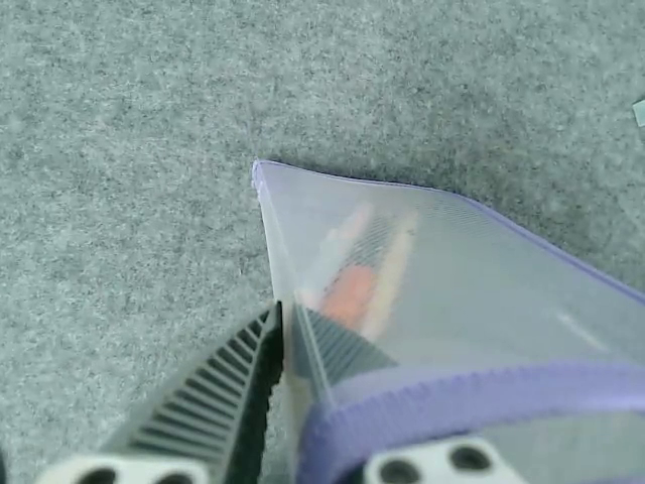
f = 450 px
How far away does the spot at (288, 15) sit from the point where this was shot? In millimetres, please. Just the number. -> 281
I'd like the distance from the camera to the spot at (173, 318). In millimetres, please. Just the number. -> 270
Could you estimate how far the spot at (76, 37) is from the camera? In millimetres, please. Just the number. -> 269
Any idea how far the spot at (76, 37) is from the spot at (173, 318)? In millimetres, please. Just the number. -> 175
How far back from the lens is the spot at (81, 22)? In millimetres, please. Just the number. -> 270
